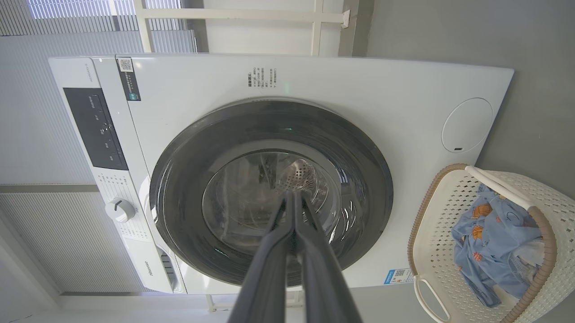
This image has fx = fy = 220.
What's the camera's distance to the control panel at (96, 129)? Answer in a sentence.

The control panel at (96, 129) lies at roughly 37.7 centimetres from the camera.

